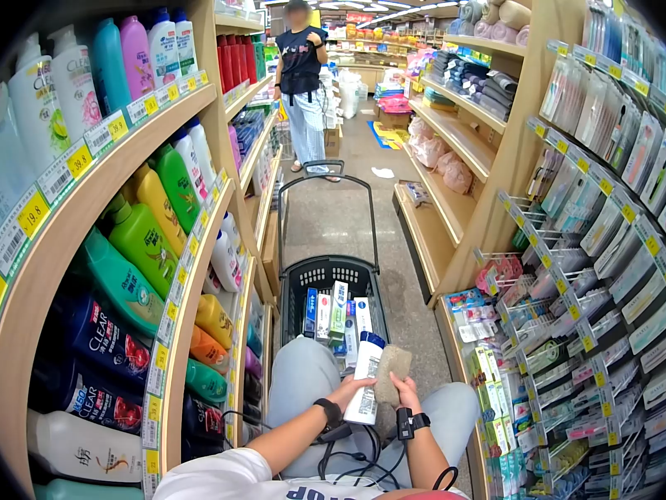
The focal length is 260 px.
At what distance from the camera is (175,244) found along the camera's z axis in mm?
414

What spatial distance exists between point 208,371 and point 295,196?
1640mm

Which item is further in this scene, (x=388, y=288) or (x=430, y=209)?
(x=430, y=209)

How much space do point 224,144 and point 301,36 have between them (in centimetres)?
150.5

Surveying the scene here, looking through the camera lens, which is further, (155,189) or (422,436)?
(422,436)

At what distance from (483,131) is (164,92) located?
1.31 meters

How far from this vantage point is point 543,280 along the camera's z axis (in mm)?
662

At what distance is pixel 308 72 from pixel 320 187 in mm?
972

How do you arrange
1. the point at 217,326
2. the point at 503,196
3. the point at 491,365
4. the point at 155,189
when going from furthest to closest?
the point at 491,365, the point at 503,196, the point at 217,326, the point at 155,189

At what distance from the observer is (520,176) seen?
696mm

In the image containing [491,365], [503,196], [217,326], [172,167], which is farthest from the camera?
[491,365]

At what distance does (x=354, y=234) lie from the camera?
5.589 ft

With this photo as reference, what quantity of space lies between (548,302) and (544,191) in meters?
0.47

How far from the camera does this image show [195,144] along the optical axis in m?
0.49

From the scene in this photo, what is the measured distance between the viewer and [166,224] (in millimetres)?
384

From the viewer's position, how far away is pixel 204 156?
1.723 feet

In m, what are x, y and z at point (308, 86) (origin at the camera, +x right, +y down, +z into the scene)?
(-0.203, -1.292, 1.713)

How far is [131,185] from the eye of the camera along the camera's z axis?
31.7 centimetres

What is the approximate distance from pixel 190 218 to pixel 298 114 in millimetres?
1807

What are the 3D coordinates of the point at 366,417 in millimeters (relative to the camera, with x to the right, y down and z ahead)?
(66, 348, 445)

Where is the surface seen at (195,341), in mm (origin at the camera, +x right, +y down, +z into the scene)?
(-290, 187, 455)

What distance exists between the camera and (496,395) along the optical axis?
0.72 metres

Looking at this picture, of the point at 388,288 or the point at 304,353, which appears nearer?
the point at 304,353
